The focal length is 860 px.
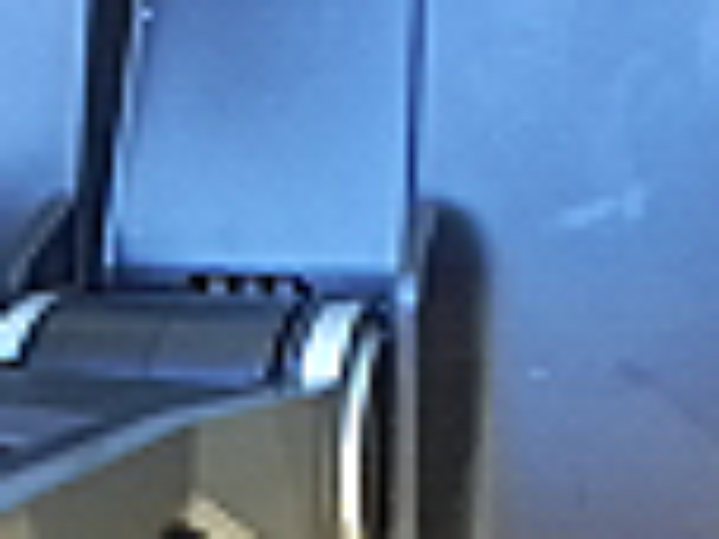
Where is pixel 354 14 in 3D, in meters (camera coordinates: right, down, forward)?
(-0.003, -0.137, 0.466)

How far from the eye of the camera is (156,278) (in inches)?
19.32

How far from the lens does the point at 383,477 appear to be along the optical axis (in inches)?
14.88

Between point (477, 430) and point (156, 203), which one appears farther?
point (156, 203)

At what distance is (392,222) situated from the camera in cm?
44.3

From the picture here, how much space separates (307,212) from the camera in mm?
464

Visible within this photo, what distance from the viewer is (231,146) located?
0.49 metres

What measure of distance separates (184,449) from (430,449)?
178mm

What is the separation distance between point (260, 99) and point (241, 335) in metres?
0.17

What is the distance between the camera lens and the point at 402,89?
450mm

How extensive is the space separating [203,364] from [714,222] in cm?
23.9

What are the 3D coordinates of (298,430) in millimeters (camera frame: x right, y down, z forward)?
(-24, 62, 325)

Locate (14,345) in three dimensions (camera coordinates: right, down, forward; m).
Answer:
(-0.158, 0.035, 0.382)

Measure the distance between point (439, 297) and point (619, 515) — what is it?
130mm

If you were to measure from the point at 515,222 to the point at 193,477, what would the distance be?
21.9cm

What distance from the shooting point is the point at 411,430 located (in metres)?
0.39

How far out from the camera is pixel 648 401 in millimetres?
399

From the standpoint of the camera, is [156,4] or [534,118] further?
[156,4]

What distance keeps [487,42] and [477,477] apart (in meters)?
0.21

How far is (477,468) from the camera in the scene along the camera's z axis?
409mm

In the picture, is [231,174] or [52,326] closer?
[52,326]
